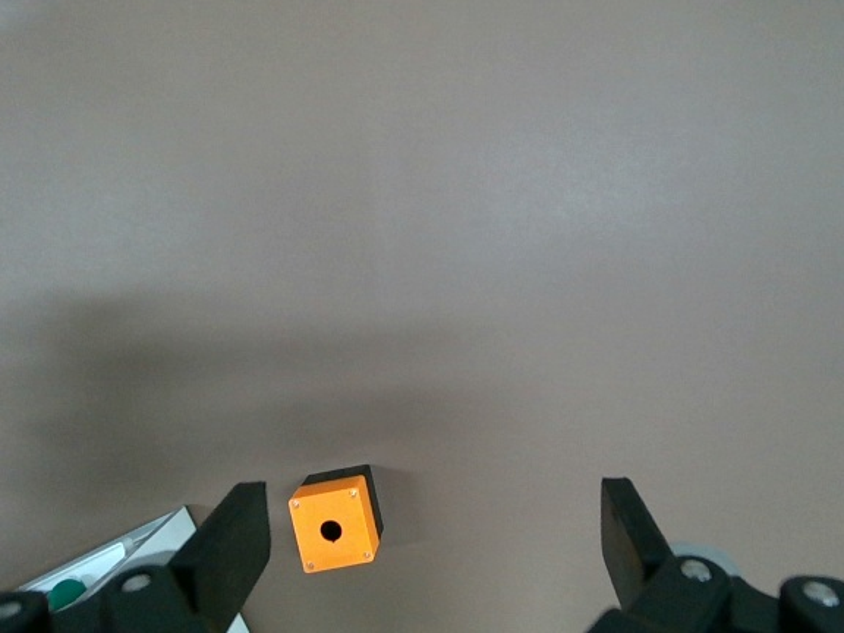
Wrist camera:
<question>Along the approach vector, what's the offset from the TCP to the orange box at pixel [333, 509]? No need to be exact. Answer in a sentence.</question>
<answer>The gripper's remaining advance to be level with the orange box at pixel [333, 509] is 37 cm.</answer>
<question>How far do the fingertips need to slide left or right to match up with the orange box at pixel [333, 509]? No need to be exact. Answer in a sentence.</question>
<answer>To line the gripper up with the orange box at pixel [333, 509], it needs to move 12 cm left.</answer>
